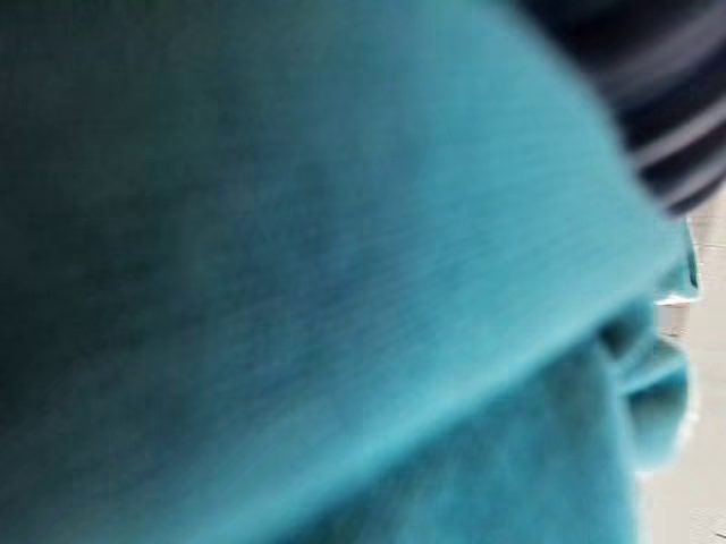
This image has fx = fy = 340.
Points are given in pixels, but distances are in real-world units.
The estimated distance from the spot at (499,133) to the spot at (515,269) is 0.024 m.
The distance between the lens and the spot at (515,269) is 0.062 m.
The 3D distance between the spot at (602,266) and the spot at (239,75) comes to 0.077 m.
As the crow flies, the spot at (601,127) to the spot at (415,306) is 0.043 m.
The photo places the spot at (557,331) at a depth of 0.062 m.
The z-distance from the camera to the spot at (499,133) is 0.060 m.
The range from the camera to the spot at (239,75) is 0.053 m.
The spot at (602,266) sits 0.073 m from the camera.
